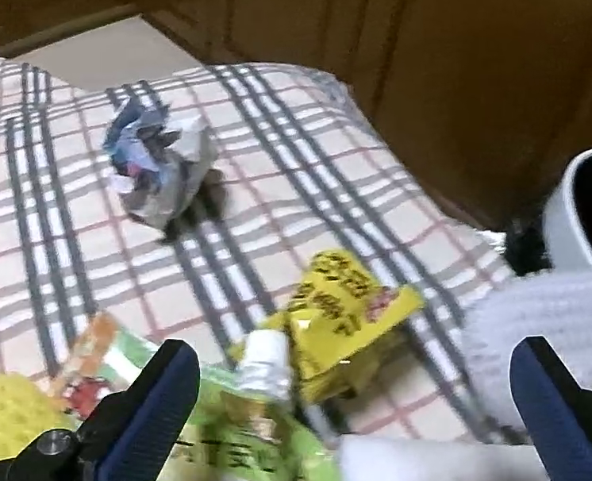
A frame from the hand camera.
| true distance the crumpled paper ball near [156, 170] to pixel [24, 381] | 126 mm |
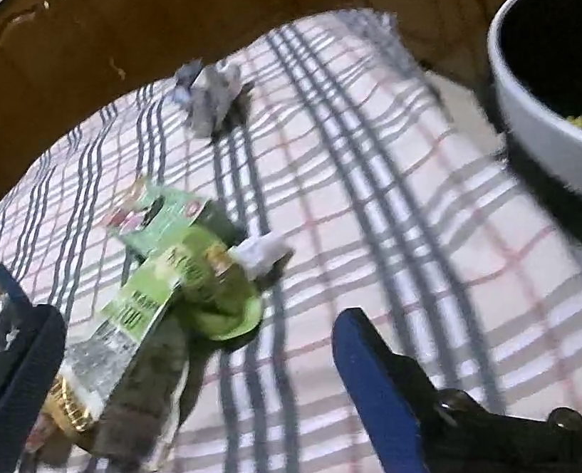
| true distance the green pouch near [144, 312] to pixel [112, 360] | 27 mm |
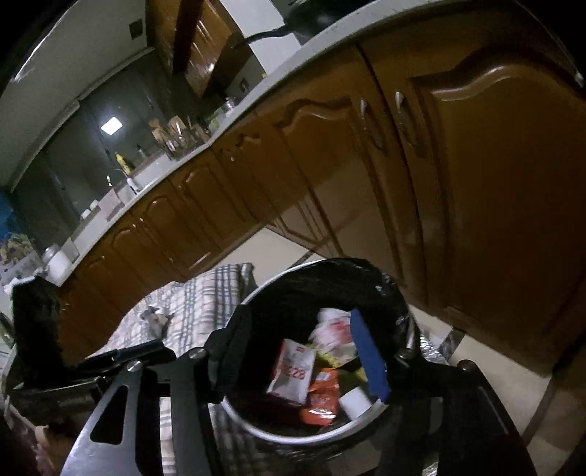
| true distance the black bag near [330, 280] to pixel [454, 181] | 265 mm |
